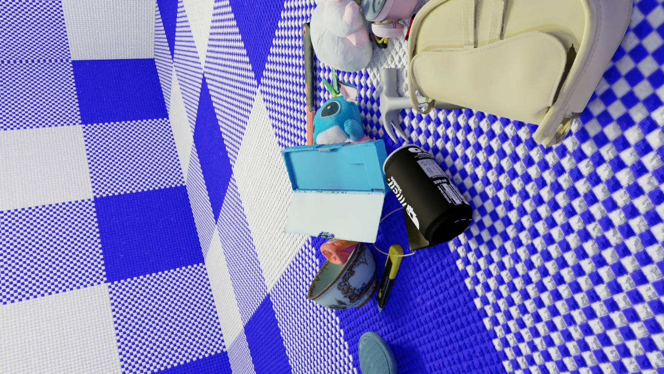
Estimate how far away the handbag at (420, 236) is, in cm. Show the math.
Edge pixels: (383, 216), (413, 255)
Actual span across the line of sight ≈ 8.6 cm
Span in pixels = √((413 − 383)² + (255 − 216)²) = 49 px
Focal length ≈ 480 px
Depth = focal length × actual span ÷ span in pixels = 480 × 8.6 ÷ 49 = 84.2 cm
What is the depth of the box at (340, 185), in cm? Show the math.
Edge pixels: (282, 154), (386, 154)
Actual span across the line of sight ≈ 19.0 cm
Span in pixels = 386 − 282 = 104 px
Depth = focal length × actual span ÷ span in pixels = 480 × 19.0 ÷ 104 = 87.7 cm
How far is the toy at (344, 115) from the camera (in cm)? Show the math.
Edge pixels: (335, 78), (335, 143)
Actual span across the line of sight ≈ 12.2 cm
Span in pixels = 143 − 78 = 65 px
Depth = focal length × actual span ÷ span in pixels = 480 × 12.2 ÷ 65 = 90.1 cm
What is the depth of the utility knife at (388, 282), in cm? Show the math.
Edge pixels: (398, 244), (380, 311)
Actual span across the line of sight ≈ 13.3 cm
Span in pixels = √((398 − 380)² + (311 − 244)²) = 69 px
Depth = focal length × actual span ÷ span in pixels = 480 × 13.3 ÷ 69 = 92.5 cm
